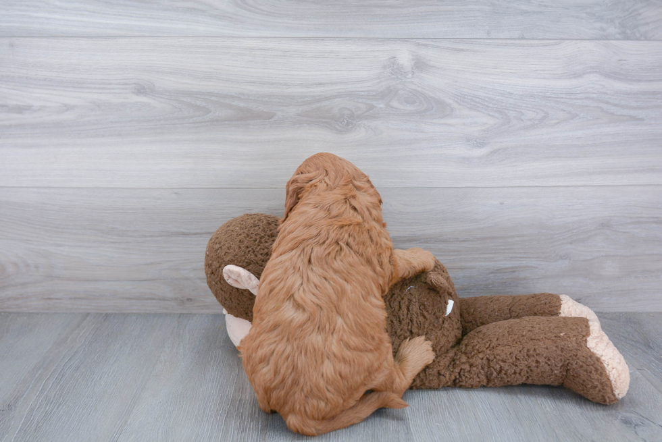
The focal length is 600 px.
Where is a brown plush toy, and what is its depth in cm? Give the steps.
Position in the image: (444, 321)
Endpoints: (205, 260), (627, 372)
Span in pixels = √((627 − 205)² + (372 − 260)²) = 437 px
Physical span ≈ 53.9 cm
Depth = focal length × physical span ÷ span in pixels = 600 × 53.9 ÷ 437 = 74.0 cm
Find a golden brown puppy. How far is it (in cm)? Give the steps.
Position in the image: (330, 305)
Endpoints: (322, 432), (338, 157)
Span in pixels = √((338 − 322)² + (432 − 157)²) = 275 px
Physical span ≈ 29.9 cm
Depth = focal length × physical span ÷ span in pixels = 600 × 29.9 ÷ 275 = 65.2 cm
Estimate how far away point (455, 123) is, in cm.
84.1
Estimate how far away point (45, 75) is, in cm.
83.8
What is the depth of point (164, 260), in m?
0.902
